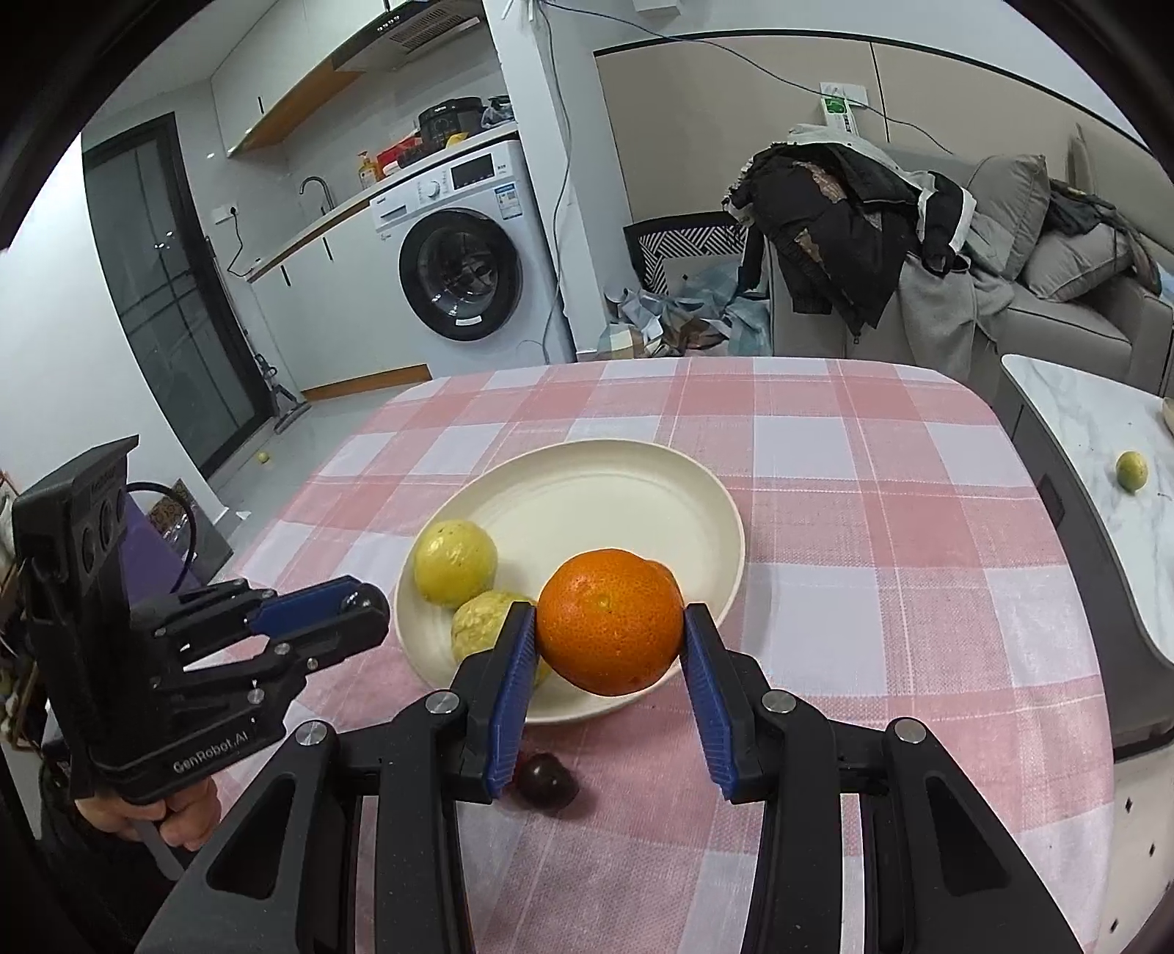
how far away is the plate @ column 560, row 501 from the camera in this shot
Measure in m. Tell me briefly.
Around 0.293m.
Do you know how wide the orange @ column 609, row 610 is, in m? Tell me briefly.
Something like 0.034m.
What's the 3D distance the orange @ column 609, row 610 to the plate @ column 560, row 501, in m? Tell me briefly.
That's roughly 0.200m.
